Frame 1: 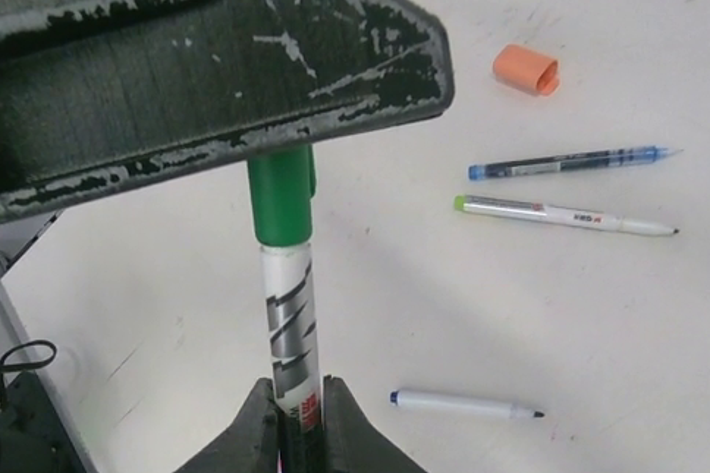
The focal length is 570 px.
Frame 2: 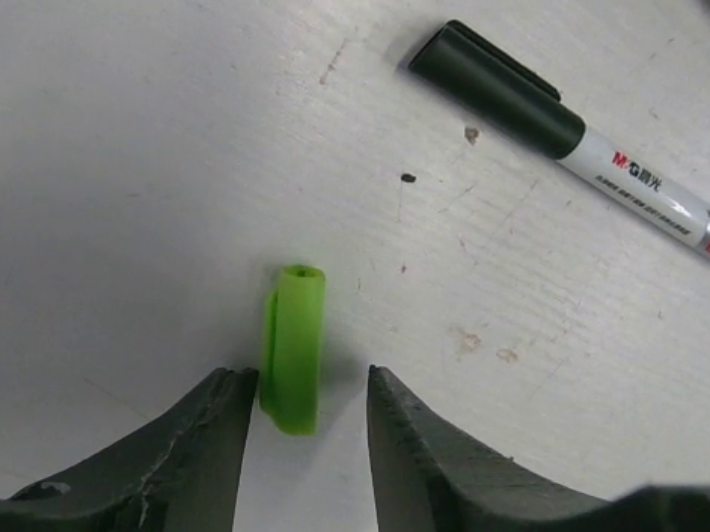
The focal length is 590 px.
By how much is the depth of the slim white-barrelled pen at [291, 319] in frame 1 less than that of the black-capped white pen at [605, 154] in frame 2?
2.1 cm.
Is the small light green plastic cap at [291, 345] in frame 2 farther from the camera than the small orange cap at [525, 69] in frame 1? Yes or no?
No.
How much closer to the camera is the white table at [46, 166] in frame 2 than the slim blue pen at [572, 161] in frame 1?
22.9 cm.
